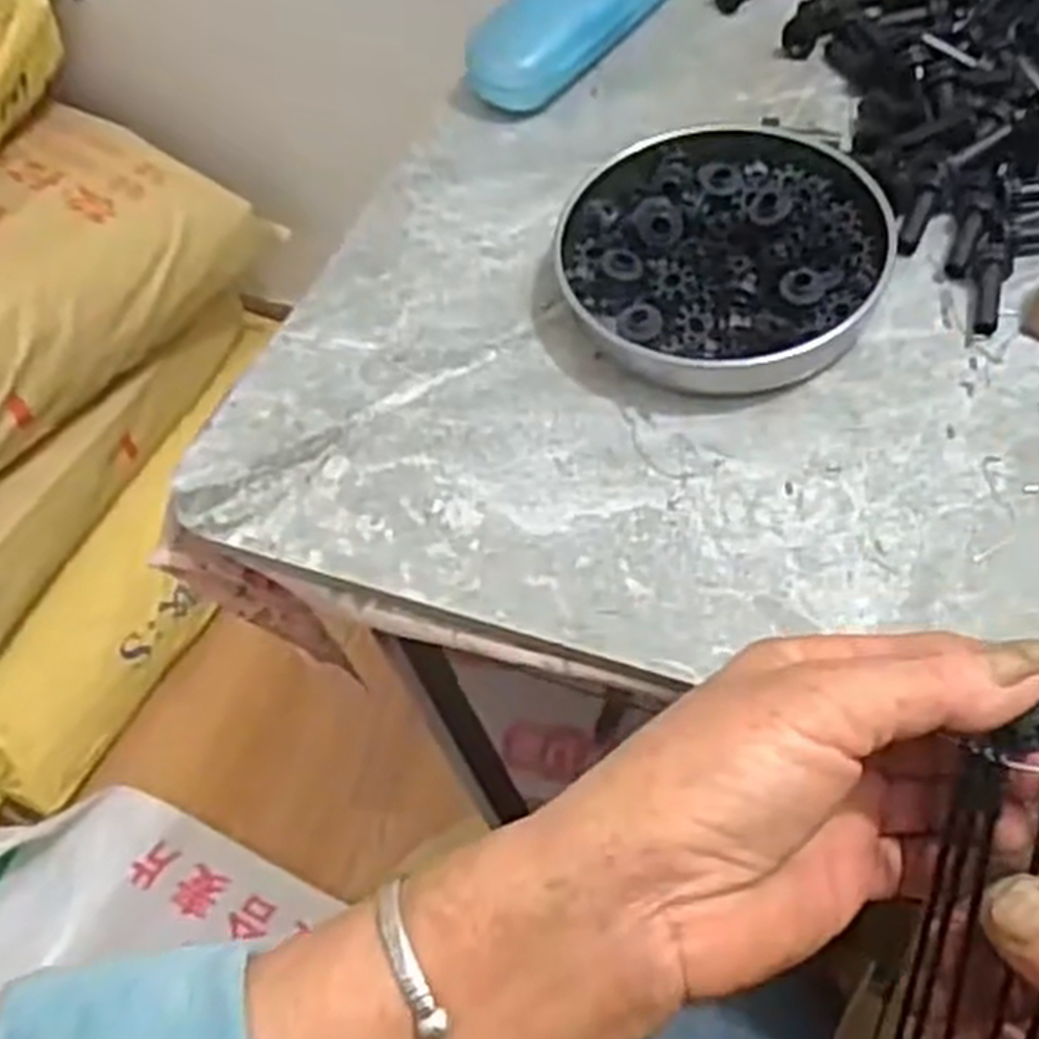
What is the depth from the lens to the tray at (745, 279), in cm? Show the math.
Opposite edges: (551, 247), (896, 247)
Physical size parallel to the image plane ≈ 14.7 cm
Size in pixels = 896 - 551 = 345 px
Focal length ≈ 1130 px
Distance from the camera = focal length * physical size / size in pixels = 1130 * 14.7 / 345 = 48.1 cm
